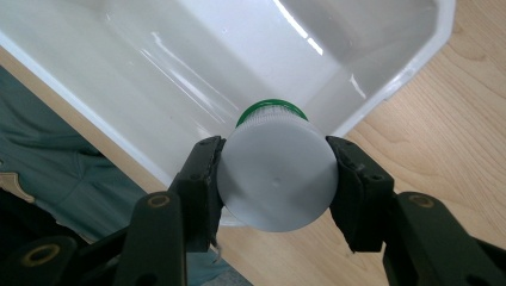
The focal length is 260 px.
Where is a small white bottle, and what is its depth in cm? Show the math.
Pixel: (278, 163)
Opposite edges: (228, 140), (331, 201)
Apparent span = sqrt((331 - 228)**2 + (201 - 140)**2) = 120 px
True span ~ 4.0 cm
Distance = focal length * true span / apparent span = 260 * 4.0 / 120 = 8.7 cm
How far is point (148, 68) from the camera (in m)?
0.266
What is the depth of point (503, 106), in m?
0.244
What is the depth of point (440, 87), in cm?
24.5
